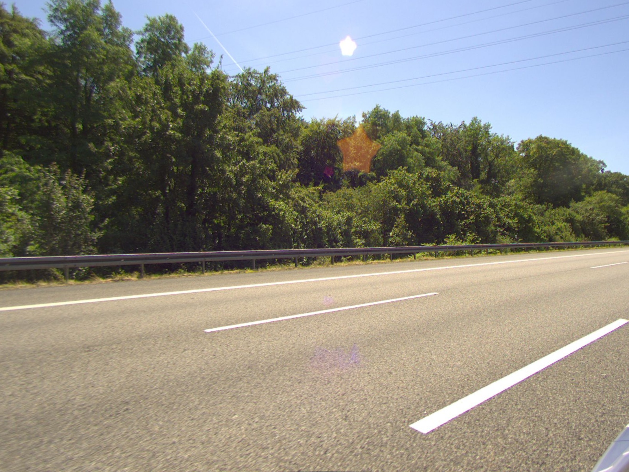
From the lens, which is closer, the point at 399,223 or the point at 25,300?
the point at 25,300

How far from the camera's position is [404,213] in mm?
25972

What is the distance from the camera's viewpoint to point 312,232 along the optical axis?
20.6 metres

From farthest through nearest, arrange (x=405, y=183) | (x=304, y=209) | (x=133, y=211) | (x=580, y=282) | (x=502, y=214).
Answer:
(x=502, y=214) > (x=405, y=183) > (x=304, y=209) > (x=133, y=211) > (x=580, y=282)

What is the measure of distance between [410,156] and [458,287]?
43.5 metres

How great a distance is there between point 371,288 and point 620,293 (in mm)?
5940

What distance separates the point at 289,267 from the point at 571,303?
971cm

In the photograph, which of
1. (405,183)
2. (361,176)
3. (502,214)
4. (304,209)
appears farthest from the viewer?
(361,176)

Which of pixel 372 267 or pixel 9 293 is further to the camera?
pixel 372 267

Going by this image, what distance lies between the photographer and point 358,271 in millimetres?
13811

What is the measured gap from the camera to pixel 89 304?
7.81 meters

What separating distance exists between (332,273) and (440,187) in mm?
22641

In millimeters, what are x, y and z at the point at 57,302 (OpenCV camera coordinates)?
(-5079, 1270, 7908)

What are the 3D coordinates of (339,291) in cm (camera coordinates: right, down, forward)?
(62, 128, 942)

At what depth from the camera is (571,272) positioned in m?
13.8

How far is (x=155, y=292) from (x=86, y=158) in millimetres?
22357

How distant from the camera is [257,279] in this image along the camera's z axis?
38.0ft

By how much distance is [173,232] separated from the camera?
616 inches

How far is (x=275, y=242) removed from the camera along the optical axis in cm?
1910

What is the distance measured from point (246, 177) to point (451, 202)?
1733 cm

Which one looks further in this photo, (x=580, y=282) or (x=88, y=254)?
(x=88, y=254)

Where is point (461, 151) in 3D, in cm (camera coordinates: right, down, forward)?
(2795, -1544, 7323)

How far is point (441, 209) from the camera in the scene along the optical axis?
95.5 ft
